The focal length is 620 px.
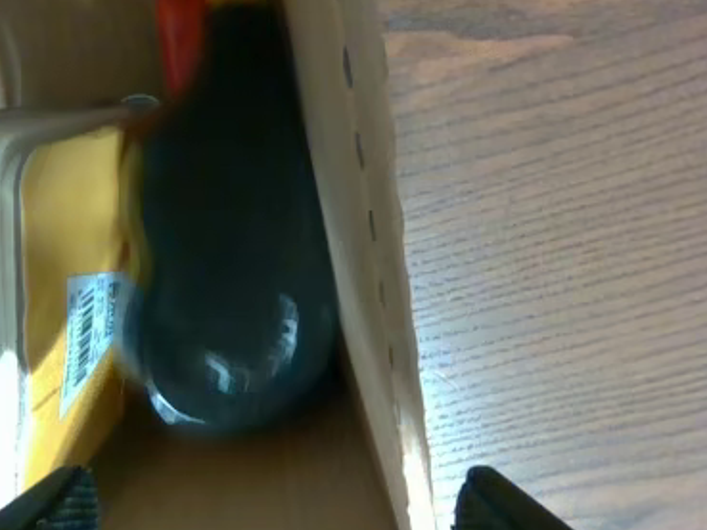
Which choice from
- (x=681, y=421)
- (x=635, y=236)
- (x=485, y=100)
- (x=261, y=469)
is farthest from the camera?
(x=681, y=421)

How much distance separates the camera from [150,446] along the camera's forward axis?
0.520 feet

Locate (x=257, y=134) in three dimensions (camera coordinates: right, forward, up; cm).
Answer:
(-1.9, 12.1, 2.6)

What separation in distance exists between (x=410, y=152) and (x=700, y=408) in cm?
14.8

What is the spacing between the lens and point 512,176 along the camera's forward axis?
7.53 inches

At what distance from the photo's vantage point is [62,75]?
0.152 metres

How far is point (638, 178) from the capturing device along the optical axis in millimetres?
200

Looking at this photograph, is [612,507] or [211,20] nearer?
[211,20]

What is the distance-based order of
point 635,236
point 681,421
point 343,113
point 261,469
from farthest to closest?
1. point 681,421
2. point 635,236
3. point 261,469
4. point 343,113

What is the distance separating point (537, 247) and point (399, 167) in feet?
0.172

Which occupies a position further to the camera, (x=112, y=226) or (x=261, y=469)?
(x=261, y=469)

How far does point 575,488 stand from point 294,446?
13.9 cm

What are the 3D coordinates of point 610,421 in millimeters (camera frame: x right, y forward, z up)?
(90, 234, -56)

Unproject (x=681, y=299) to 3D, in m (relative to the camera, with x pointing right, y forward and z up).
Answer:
(0.106, 0.219, -0.012)

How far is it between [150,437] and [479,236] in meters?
0.113

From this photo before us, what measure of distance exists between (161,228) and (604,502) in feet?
0.687

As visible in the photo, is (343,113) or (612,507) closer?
(343,113)

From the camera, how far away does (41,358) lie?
10.4cm

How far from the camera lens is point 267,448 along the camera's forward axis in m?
0.153

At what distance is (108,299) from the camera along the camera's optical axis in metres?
0.122

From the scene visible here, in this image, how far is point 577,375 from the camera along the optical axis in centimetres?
22.3

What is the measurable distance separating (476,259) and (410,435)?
112mm

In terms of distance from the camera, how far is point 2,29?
146mm
